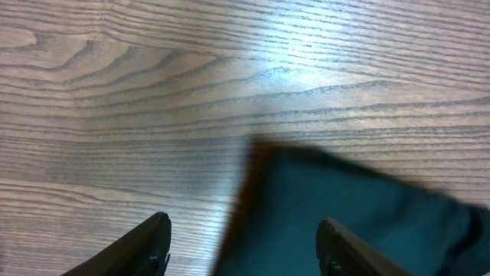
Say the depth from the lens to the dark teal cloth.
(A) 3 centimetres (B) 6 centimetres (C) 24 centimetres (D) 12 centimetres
(C)
